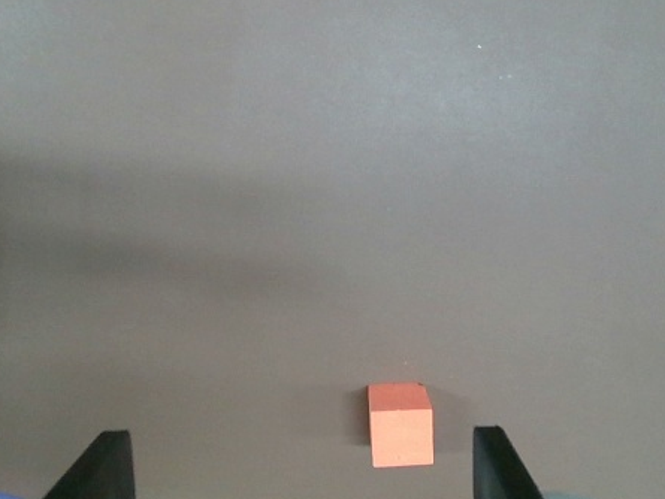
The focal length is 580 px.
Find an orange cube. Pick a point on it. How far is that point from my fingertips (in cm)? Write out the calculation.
Where the fingertips would meet: at (304, 435), depth ≈ 16.4 cm
Orange cube: at (399, 423), depth ≈ 56.0 cm
Ahead = object depth − fingertip depth = 56.0 − 16.4 = 39.6 cm
Right of the fingertips ≈ 6.6 cm
Down from the fingertips ≈ 13.3 cm
Distance = √(ahead² + right² + down²) = √(39.6² + 6.6² + 13.3²) = 42.3 cm
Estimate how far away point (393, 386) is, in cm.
61.0
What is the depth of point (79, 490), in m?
0.12
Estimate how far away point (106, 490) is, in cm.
13.2
